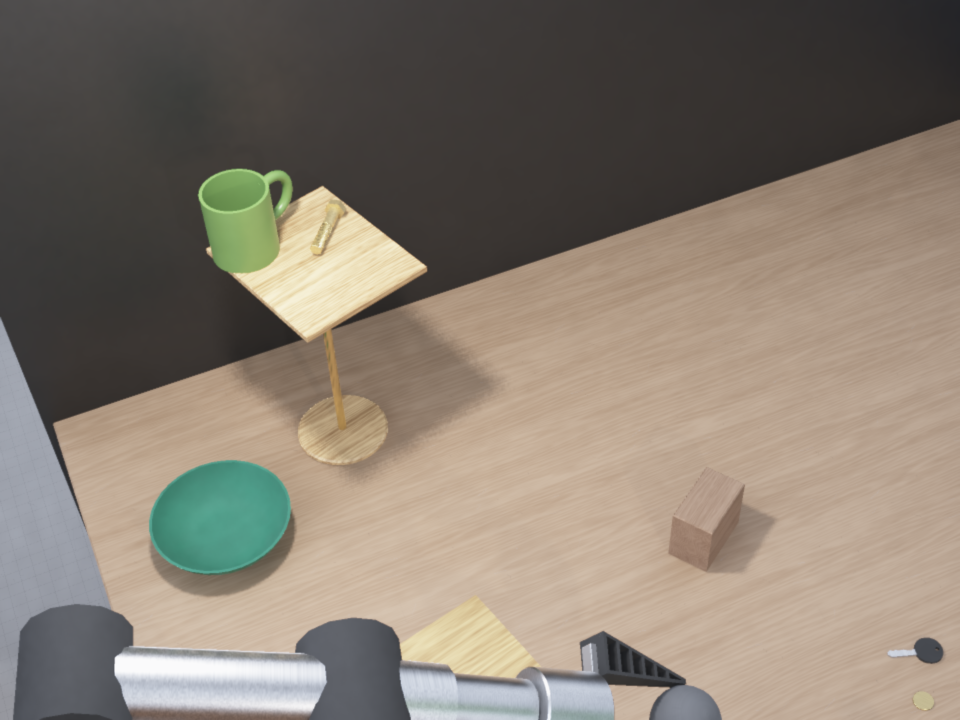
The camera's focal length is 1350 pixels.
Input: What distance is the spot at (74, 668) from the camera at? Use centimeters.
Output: 89 centimetres
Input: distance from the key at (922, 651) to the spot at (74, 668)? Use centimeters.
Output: 82 centimetres
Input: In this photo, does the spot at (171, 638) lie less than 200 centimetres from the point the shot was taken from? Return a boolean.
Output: true
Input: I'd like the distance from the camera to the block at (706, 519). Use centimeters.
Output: 136 centimetres
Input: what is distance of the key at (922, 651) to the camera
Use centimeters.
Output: 132 centimetres
